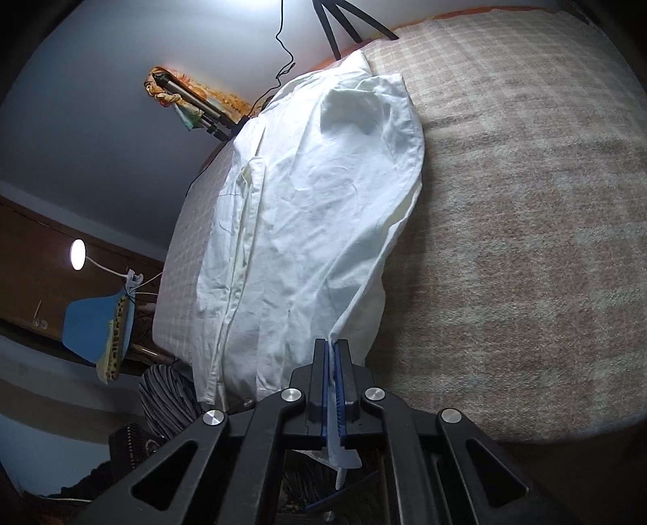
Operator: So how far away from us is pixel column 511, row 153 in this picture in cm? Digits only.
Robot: 14.0
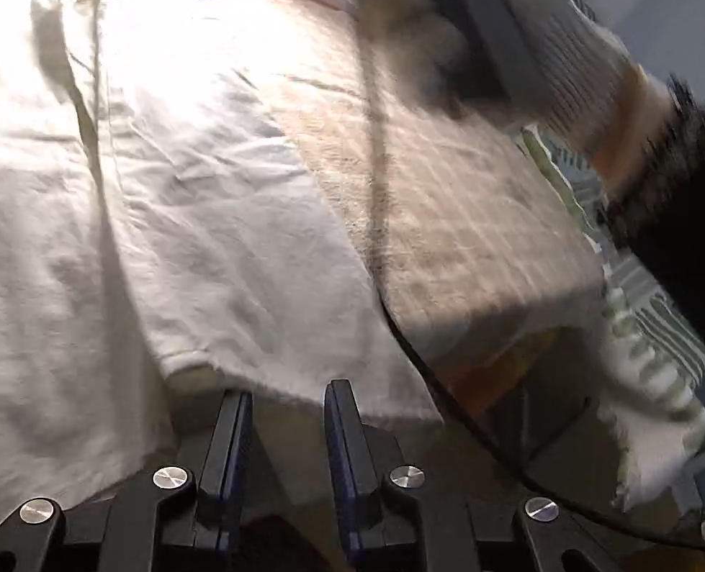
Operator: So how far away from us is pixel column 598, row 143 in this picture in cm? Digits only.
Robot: 19.9
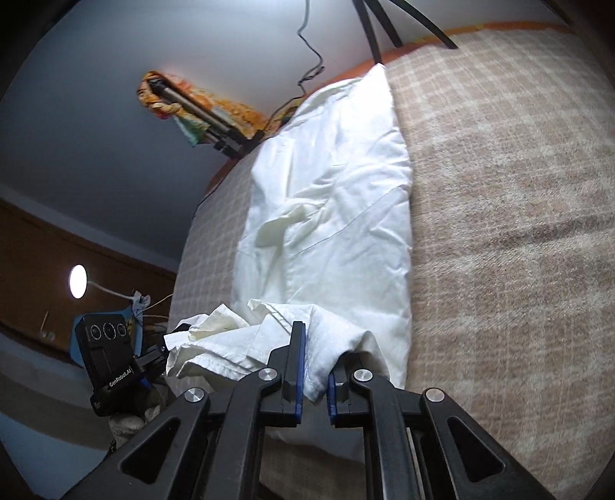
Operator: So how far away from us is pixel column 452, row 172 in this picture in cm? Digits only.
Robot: 15.8
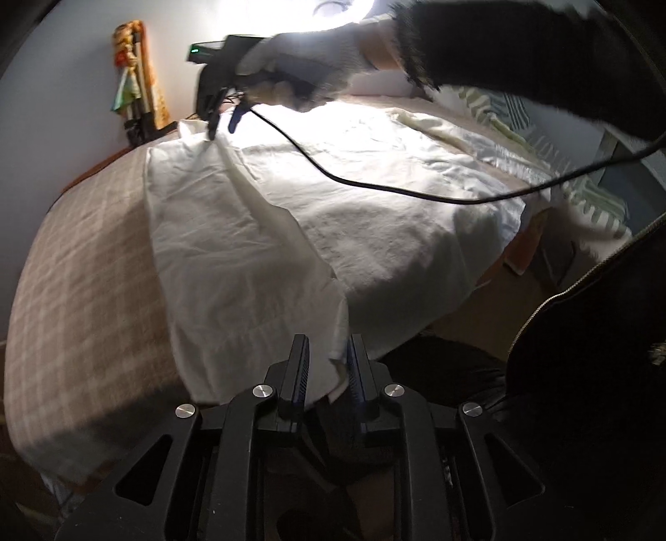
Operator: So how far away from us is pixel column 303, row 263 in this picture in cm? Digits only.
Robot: 19.6
